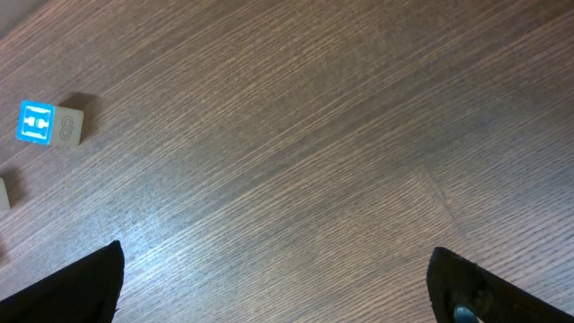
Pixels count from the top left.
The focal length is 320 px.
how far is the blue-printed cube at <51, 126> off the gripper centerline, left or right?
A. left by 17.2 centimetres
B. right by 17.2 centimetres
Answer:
A.
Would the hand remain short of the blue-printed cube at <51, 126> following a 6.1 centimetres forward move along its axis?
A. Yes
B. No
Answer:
A.
